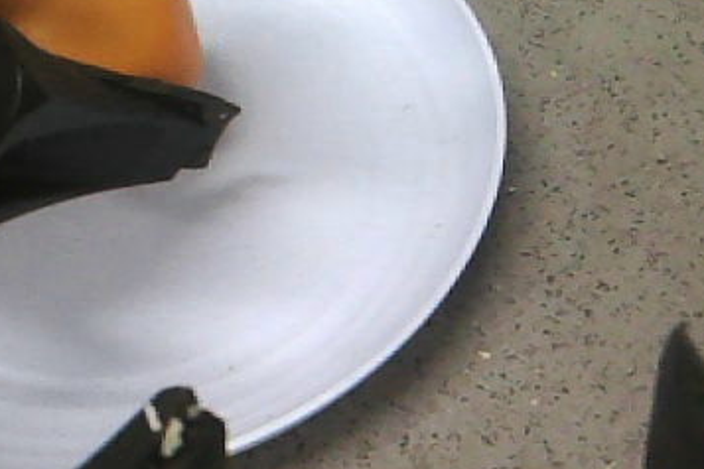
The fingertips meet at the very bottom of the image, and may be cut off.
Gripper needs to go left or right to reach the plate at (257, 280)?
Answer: Left
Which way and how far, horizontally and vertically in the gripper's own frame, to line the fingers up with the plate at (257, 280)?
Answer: Left 4.9 cm; down 5.3 cm
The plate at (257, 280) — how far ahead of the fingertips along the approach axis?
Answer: Roughly 15.3 cm
